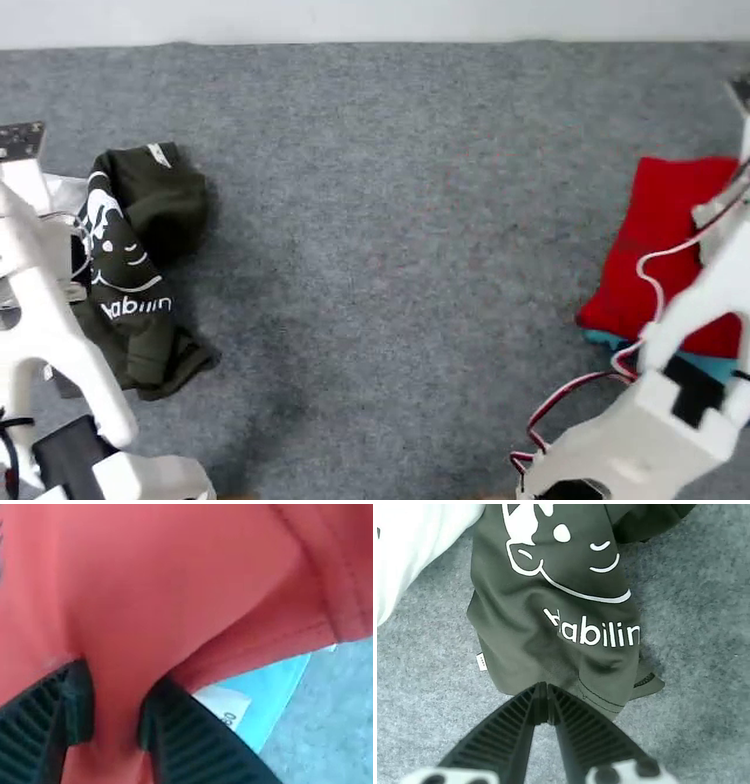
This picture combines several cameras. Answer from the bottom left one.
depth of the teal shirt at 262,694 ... 23 cm
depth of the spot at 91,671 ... 13 cm
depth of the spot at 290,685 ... 24 cm
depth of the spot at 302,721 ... 28 cm
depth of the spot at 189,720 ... 11 cm
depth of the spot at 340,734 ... 29 cm
